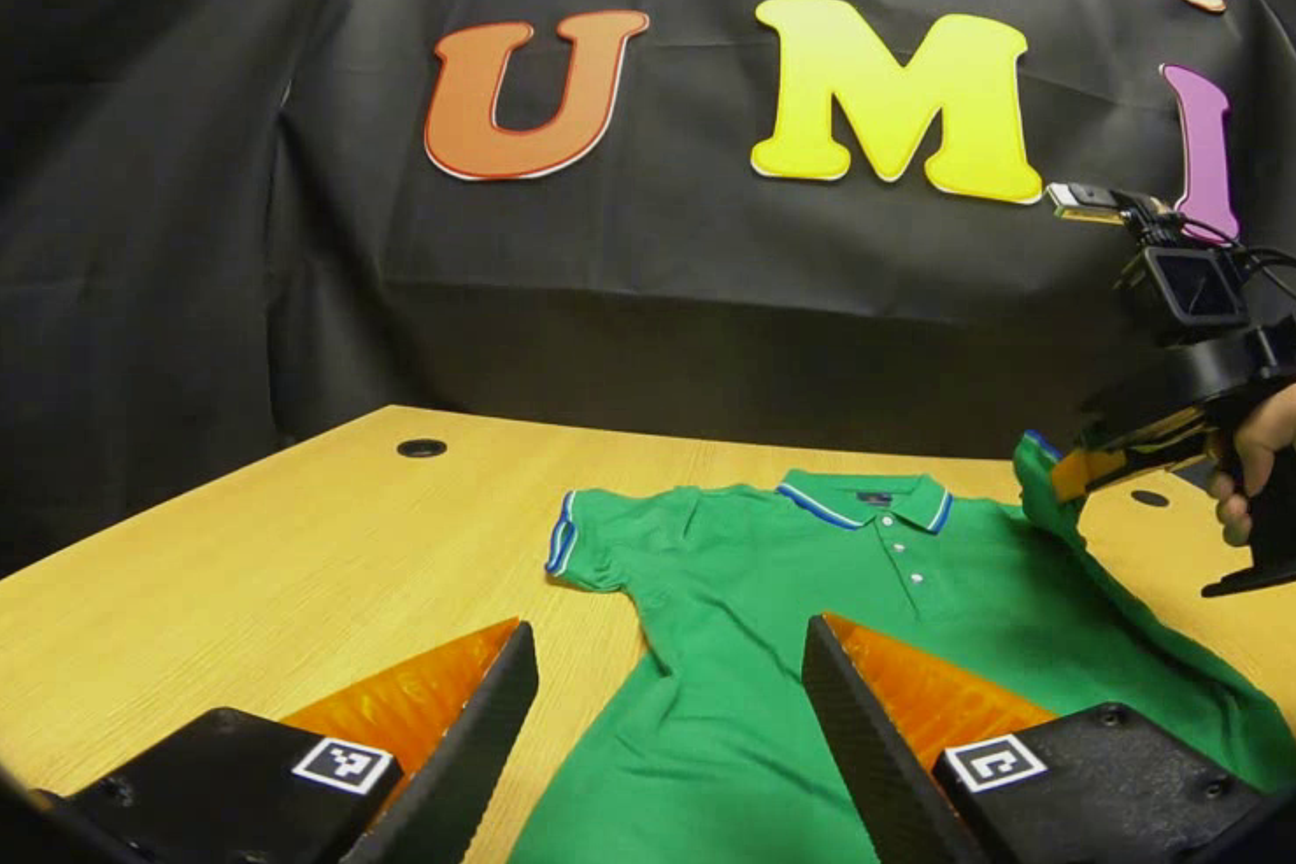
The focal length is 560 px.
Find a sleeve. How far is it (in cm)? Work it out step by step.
Pixel: (612, 530)
Opposite edges: (549, 541), (684, 539)
Apparent size = sqrt((684 - 549)**2 + (541 - 539)**2) = 135 px
Real size ~ 9.5 cm
Depth = focal length * real size / apparent size = 560 * 9.5 / 135 = 39.4 cm
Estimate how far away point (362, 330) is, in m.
0.667
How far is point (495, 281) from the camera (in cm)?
62.3
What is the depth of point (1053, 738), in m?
0.061
